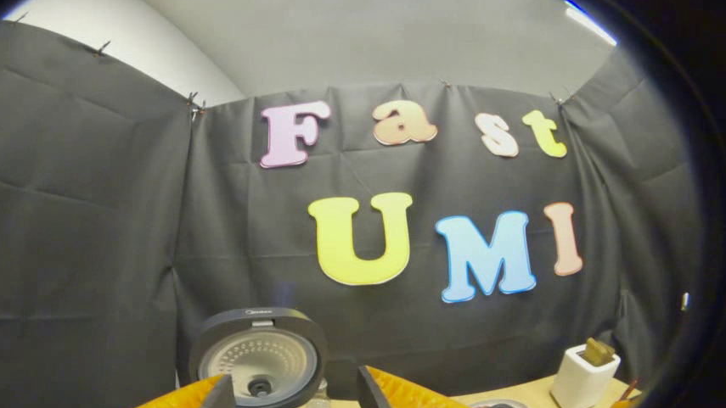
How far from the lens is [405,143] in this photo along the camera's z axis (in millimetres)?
1016

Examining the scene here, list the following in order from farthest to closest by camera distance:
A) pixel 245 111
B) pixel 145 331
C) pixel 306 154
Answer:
pixel 245 111, pixel 306 154, pixel 145 331

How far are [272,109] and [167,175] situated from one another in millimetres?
558

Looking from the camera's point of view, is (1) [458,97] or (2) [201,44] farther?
(2) [201,44]

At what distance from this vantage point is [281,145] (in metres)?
1.017

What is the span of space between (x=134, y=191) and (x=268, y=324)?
0.797m

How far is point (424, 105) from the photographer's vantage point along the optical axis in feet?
3.619

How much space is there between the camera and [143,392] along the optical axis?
0.446 m

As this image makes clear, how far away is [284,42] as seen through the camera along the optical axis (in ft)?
6.945

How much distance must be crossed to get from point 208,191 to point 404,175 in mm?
749

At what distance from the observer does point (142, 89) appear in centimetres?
77.9

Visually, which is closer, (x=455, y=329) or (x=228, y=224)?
(x=455, y=329)

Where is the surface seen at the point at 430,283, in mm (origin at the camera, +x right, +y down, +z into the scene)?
(229, 279, 822)

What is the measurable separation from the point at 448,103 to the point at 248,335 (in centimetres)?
121.8

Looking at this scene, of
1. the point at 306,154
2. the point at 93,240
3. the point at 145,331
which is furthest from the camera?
the point at 306,154

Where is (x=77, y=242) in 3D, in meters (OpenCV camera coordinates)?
(-0.792, 0.092, 0.437)

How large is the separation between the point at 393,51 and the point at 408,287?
248.6 cm

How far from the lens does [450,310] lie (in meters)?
0.791

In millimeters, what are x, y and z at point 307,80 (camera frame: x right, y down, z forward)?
(-521, -1598, 2723)

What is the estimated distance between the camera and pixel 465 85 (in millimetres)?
1175

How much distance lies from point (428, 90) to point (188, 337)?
5.056ft

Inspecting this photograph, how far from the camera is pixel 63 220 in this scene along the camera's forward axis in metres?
0.399

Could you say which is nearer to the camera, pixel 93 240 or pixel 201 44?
pixel 93 240
